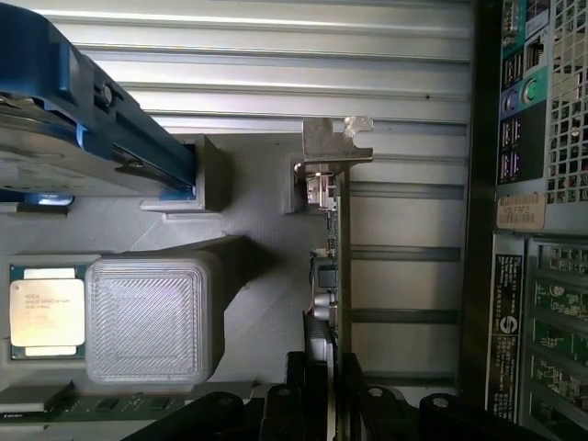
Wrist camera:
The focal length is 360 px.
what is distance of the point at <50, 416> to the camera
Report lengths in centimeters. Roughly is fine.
19 centimeters

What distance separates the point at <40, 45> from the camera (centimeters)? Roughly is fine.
7 centimeters

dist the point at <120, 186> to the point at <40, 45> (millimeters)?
110 millimeters

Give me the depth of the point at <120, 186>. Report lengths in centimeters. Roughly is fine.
17 centimeters

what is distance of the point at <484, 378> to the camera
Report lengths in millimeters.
209 millimeters

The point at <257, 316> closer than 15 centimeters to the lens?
no

